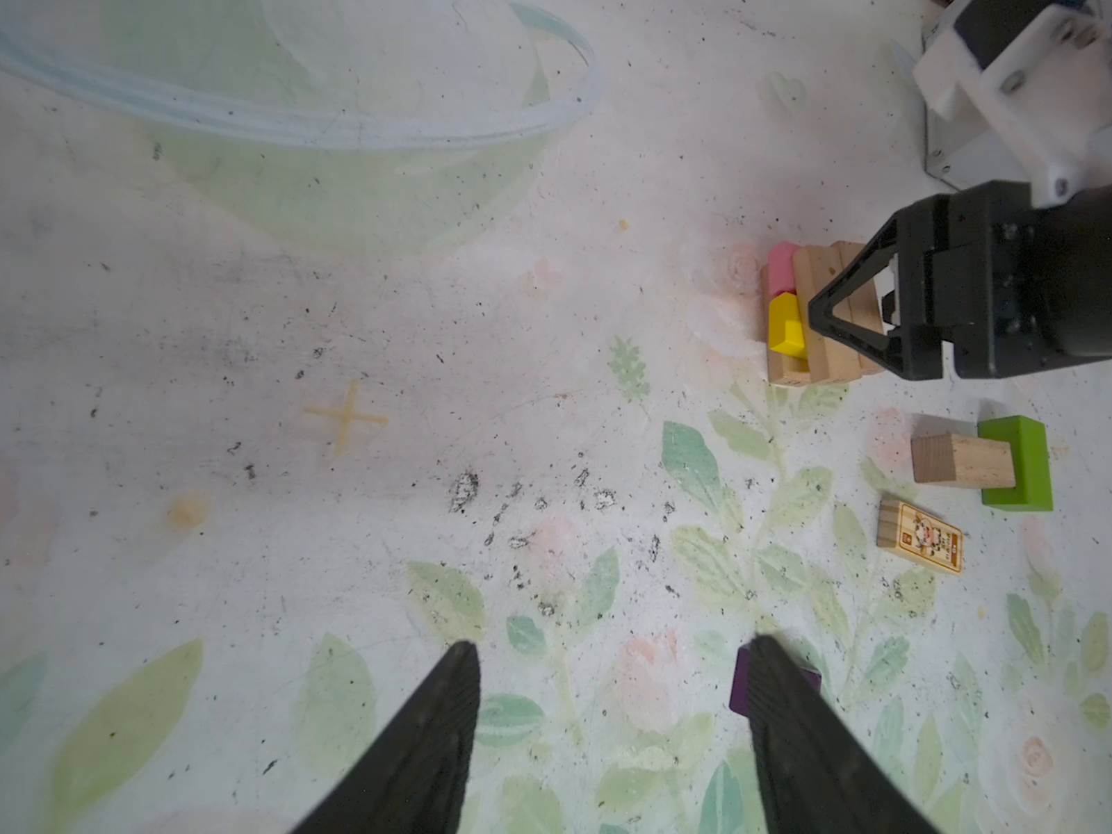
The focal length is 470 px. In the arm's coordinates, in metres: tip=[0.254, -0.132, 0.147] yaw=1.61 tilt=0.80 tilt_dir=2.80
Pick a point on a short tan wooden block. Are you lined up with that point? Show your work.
Short tan wooden block: at (950, 459)
Spot straight below the gripper: (506, 595)
Offset right in the image ≈ 0.277 m
Offset up in the image ≈ 0.069 m
Image right, in the arm's axes = (cos(yaw), sin(yaw)) = (cos(1.61), sin(1.61)) = (-0.039, 0.999)
Image up, in the arm's axes = (-sin(yaw), cos(yaw)) = (-0.999, -0.039)
Move = offset right × image right + offset up × image up = 0.277 × (-0.039, 0.999) + 0.069 × (-0.999, -0.039) = (-0.080, 0.274) m
Target = tip + move = (0.254, -0.132) + (-0.080, 0.274) = (0.174, 0.142) m
Length of the move = √((-0.080)² + 0.274²) = 0.285 m
Lined up (within 0.02 m)? 0.285 ≥ 0.02, so no
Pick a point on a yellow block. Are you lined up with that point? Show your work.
Yellow block: at (783, 311)
Spot straight below the gripper: (506, 595)
Offset right in the image ≈ 0.148 m
Offset up in the image ≈ 0.145 m
Image right, in the arm's axes = (cos(yaw), sin(yaw)) = (cos(1.61), sin(1.61)) = (-0.039, 0.999)
Image up, in the arm's axes = (-sin(yaw), cos(yaw)) = (-0.999, -0.039)
Move = offset right × image right + offset up × image up = 0.148 × (-0.039, 0.999) + 0.145 × (-0.999, -0.039) = (-0.151, 0.142) m
Target = tip + move = (0.254, -0.132) + (-0.151, 0.142) = (0.103, 0.010) m
Length of the move = √((-0.151)² + 0.142²) = 0.207 m
Lined up (within 0.02 m)? 0.207 ≥ 0.02, so no
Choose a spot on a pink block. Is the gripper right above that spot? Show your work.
Pink block: at (779, 258)
Spot straight below the gripper: (506, 595)
Offset right in the image ≈ 0.150 m
Offset up in the image ≈ 0.178 m
Image right, in the arm's axes = (cos(yaw), sin(yaw)) = (cos(1.61), sin(1.61)) = (-0.039, 0.999)
Image up, in the arm's axes = (-sin(yaw), cos(yaw)) = (-0.999, -0.039)
Move = offset right × image right + offset up × image up = 0.150 × (-0.039, 0.999) + 0.178 × (-0.999, -0.039) = (-0.184, 0.143) m
Target = tip + move = (0.254, -0.132) + (-0.184, 0.143) = (0.070, 0.011) m
Length of the move = √((-0.184)² + 0.143²) = 0.233 m
Lined up (within 0.02 m)? 0.233 ≥ 0.02, so no
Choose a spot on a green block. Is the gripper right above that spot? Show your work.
Green block: at (1019, 432)
Spot straight below the gripper: (506, 595)
Offset right in the image ≈ 0.353 m
Offset up in the image ≈ 0.090 m
Image right, in the arm's axes = (cos(yaw), sin(yaw)) = (cos(1.61), sin(1.61)) = (-0.039, 0.999)
Image up, in the arm's axes = (-sin(yaw), cos(yaw)) = (-0.999, -0.039)
Move = offset right × image right + offset up × image up = 0.353 × (-0.039, 0.999) + 0.090 × (-0.999, -0.039) = (-0.104, 0.349) m
Target = tip + move = (0.254, -0.132) + (-0.104, 0.349) = (0.150, 0.217) m
Length of the move = √((-0.104)² + 0.349²) = 0.364 m
Lined up (within 0.02 m)? 0.364 ≥ 0.02, so no
